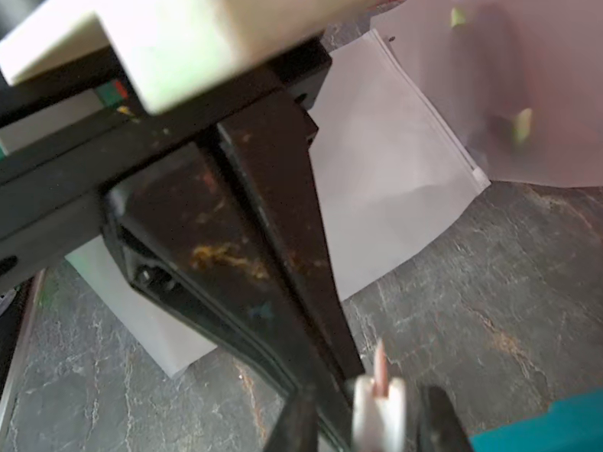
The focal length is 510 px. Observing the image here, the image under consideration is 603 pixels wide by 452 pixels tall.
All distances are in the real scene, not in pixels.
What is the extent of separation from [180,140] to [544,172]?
1.186ft

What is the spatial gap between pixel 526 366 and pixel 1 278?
30.9cm

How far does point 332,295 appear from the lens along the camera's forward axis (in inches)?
4.92

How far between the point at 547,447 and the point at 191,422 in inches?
9.66

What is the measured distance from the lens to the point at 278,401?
1.233 feet

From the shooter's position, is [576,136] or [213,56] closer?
[213,56]

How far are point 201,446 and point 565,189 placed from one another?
31.3cm

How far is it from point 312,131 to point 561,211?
12.47 inches

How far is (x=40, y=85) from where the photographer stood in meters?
0.110

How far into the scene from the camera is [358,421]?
0.106m

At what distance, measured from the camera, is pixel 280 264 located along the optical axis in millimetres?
122

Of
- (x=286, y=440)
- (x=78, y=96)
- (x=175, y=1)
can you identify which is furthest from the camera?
(x=78, y=96)

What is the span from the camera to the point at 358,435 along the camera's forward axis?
0.105 meters

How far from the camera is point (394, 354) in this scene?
0.364m

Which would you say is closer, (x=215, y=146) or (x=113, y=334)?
(x=215, y=146)

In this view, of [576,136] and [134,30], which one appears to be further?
[576,136]

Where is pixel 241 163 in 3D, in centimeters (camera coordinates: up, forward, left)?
(1.4, 11.6, 1.3)

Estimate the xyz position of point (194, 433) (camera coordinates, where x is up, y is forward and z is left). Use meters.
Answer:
(-0.124, 0.384, 0.068)

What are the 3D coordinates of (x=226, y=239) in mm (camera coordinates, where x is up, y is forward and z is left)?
(-2, 114, 15)

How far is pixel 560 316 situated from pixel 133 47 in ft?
1.153

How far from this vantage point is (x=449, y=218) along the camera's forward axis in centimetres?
40.4

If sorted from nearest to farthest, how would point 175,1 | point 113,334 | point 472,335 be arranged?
1. point 175,1
2. point 472,335
3. point 113,334

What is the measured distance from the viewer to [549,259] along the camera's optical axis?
1.190ft
